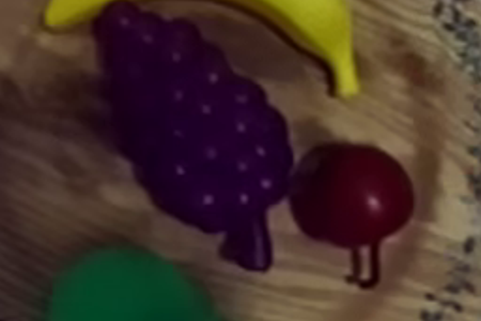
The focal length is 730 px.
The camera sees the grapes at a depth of 12 inches.
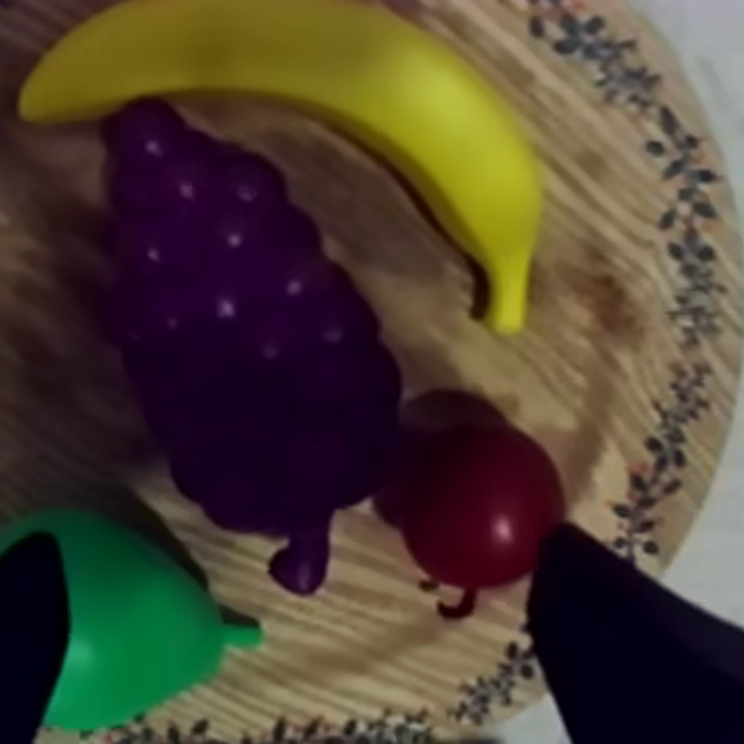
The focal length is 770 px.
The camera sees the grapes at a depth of 7 inches.
